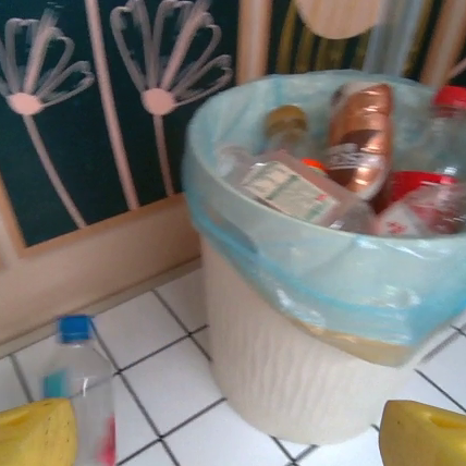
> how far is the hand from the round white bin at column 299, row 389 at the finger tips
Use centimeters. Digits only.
30.6
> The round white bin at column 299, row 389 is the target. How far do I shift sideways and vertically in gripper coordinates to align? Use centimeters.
6.7 right, 19.7 down
